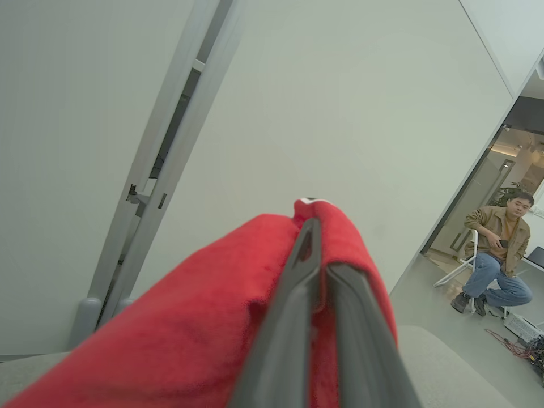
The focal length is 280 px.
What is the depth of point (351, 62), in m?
0.617
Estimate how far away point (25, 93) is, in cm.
38.5
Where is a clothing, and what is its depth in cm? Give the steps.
Location: (513, 295)
Edges: (473, 271), (531, 299)
Span in pixels = √((531 - 473)² + (299 - 271)²) = 64 px
True span ≈ 56.0 cm
Depth = focal length × true span / span in pixels = 280 × 56.0 / 64 = 245.0 cm
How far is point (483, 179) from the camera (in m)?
3.392
